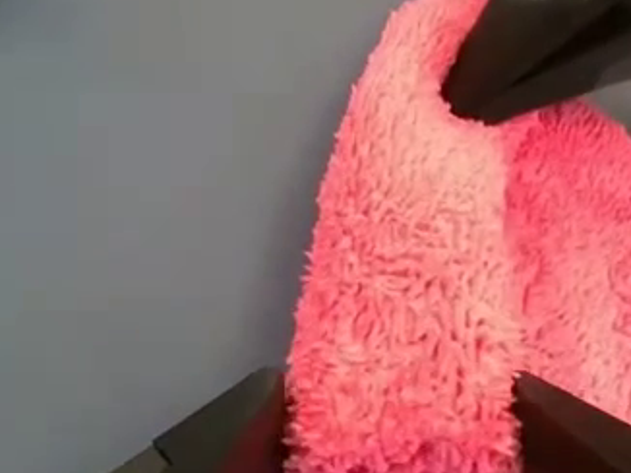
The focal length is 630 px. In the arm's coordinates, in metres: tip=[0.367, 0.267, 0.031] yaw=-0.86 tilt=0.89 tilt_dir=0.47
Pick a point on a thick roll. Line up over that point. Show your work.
Thick roll: pixel (403, 305)
Where the gripper would land: (386, 394)
Error right in the picture ≈ 0.001 m
Error up in the picture ≈ 0.015 m
Picture right, in the arm's axes = (cos(yaw), sin(yaw)) = (cos(-0.86), sin(-0.86)) = (0.652, -0.758)
Picture up, in the arm's axes = (-sin(yaw), cos(yaw)) = (0.758, 0.652)
Move = error right * picture right + error up * picture up = 0.001 * (0.652, -0.758) + 0.015 * (0.758, 0.652) = (0.012, 0.009) m
Target = tip + move = (0.367, 0.267) + (0.012, 0.009) = (0.379, 0.276) m
Distance to move = sqrt(0.012^2 + 0.009^2) = 0.015 m
Lined up before the move (within 0.02 m)? 0.015 < 0.02, so yes
